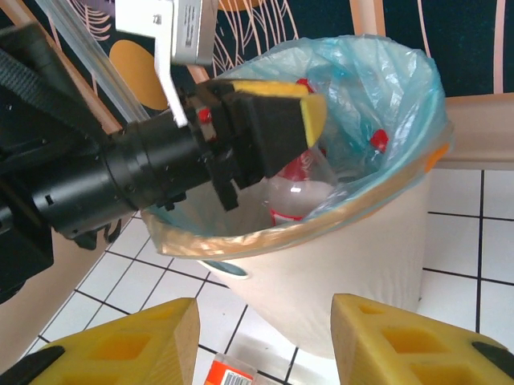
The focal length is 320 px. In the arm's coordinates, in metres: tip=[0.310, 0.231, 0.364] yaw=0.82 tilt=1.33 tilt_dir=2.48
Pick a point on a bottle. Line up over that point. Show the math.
Bottle: pixel (303, 184)
Going straight down, the gripper lands: below the picture
Error right in the picture ≈ 0.007 m
Error up in the picture ≈ 0.162 m
Picture right, in the arm's axes = (cos(yaw), sin(yaw)) = (cos(0.82), sin(0.82)) = (0.682, 0.731)
Picture up, in the arm's axes = (-sin(yaw), cos(yaw)) = (-0.731, 0.682)
Move = error right × picture right + error up × picture up = 0.007 × (0.682, 0.731) + 0.162 × (-0.731, 0.682) = (-0.114, 0.116) m
New position = tip + move = (0.310, 0.231) + (-0.114, 0.116) = (0.196, 0.347) m
Length of the move = √((-0.114)² + 0.116²) = 0.163 m
Lined up before moving (within 0.02 m)? 0.163 ≥ 0.02, so no
